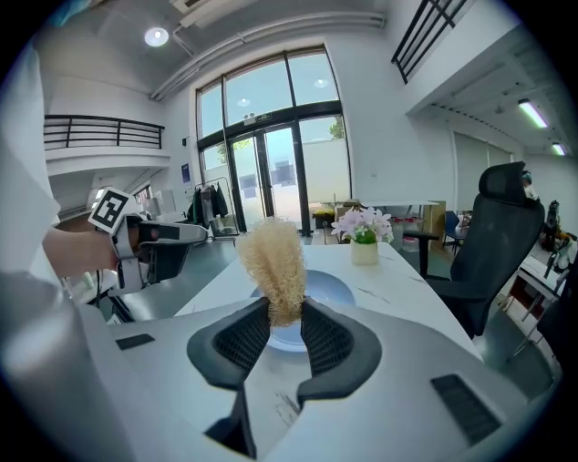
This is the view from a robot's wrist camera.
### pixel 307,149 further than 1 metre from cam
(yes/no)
Yes

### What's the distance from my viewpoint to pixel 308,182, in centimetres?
It's about 269.0 centimetres away.

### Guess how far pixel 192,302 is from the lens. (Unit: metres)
Roughly 0.342 metres from the viewpoint.

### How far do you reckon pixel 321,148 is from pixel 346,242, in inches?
The distance is about 76.0 inches.

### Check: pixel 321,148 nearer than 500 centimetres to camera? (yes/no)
Yes

